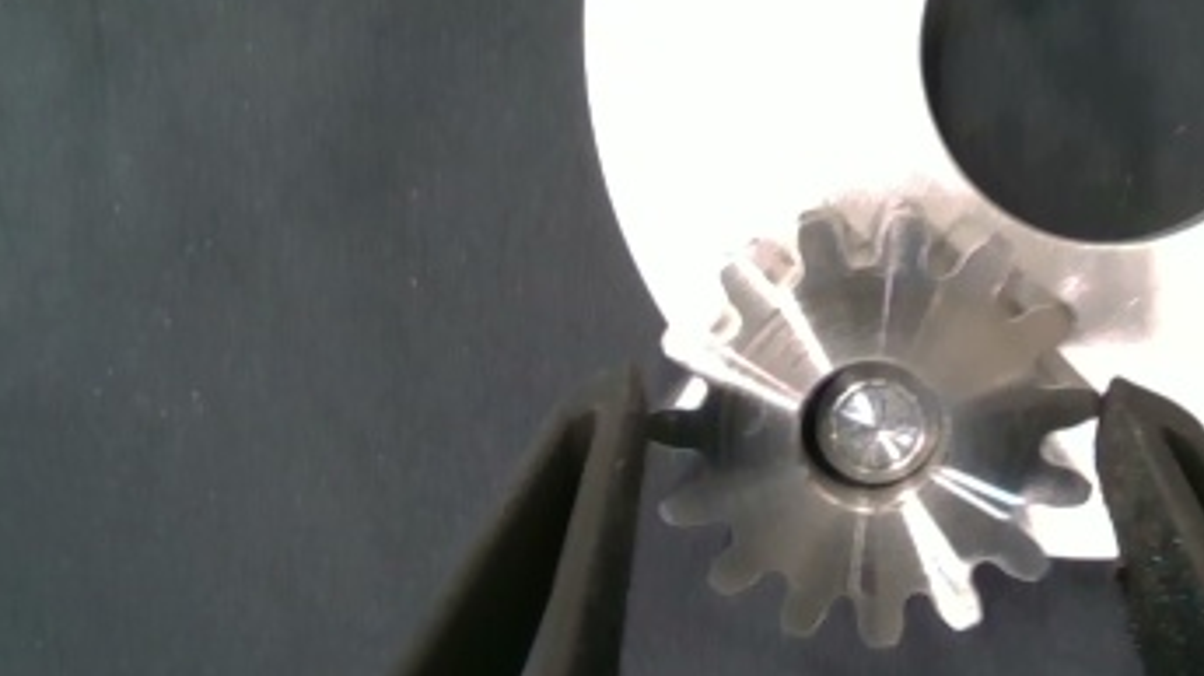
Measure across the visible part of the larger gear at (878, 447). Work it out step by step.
True size: about 4.7 cm
Opposite edges: (878, 211), (878, 642)
Apparent size = 642 - 211 = 431 px
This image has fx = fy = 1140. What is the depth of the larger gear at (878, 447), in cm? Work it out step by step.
Depth = focal length * true size / apparent size = 1140 * 4.7 / 431 = 12.4 cm
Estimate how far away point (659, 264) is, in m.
0.157
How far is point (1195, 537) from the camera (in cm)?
9.7
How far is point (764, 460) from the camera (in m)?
0.124
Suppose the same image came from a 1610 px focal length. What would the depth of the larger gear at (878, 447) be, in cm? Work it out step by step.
Depth = focal length * true size / apparent size = 1610 * 4.7 / 431 = 17.6 cm
